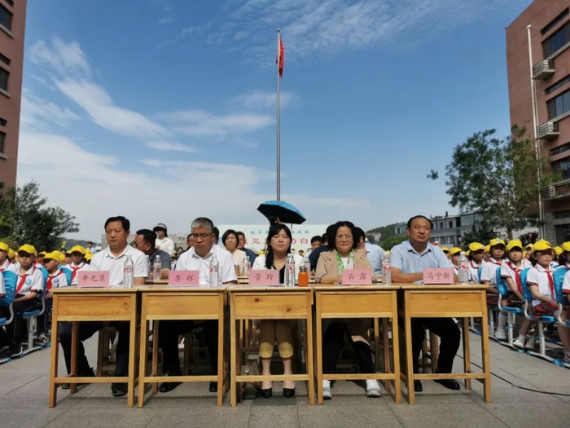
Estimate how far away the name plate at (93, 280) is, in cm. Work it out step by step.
Opposite edges: (77, 278), (109, 278)
Actual size ~ 24.5 cm
Apparent size = 109 - 77 = 32 px
Focal length ~ 400 px
Distance from the camera = focal length * actual size / apparent size = 400 * 24.5 / 32 = 306.2 cm
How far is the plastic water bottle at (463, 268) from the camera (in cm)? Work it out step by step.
Opposite edges: (462, 252), (464, 283)
Actual size ~ 26.4 cm
Apparent size = sqrt((464 - 462)**2 + (283 - 252)**2) = 31 px
Distance from the camera = focal length * actual size / apparent size = 400 * 26.4 / 31 = 340.6 cm
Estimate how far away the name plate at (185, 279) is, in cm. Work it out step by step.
Opposite edges: (168, 278), (199, 279)
Actual size ~ 23.5 cm
Apparent size = sqrt((199 - 168)**2 + (279 - 278)**2) = 31 px
Distance from the camera = focal length * actual size / apparent size = 400 * 23.5 / 31 = 303.2 cm
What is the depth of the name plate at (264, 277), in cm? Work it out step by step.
Opposite edges: (248, 277), (279, 278)
Actual size ~ 24.0 cm
Apparent size = sqrt((279 - 248)**2 + (278 - 277)**2) = 31 px
Distance from the camera = focal length * actual size / apparent size = 400 * 24.0 / 31 = 309.7 cm
